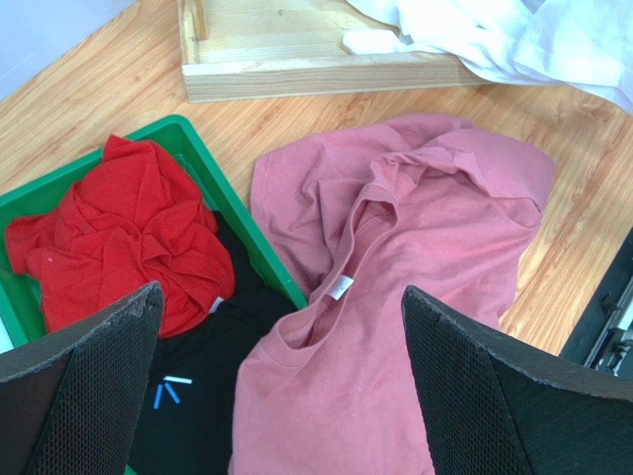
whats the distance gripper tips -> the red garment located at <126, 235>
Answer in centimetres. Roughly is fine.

31

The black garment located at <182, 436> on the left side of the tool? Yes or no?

Yes

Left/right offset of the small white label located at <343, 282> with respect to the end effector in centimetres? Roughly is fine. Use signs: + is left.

-6

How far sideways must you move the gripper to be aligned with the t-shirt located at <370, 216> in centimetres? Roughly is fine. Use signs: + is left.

-9

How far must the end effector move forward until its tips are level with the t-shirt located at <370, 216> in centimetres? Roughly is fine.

23

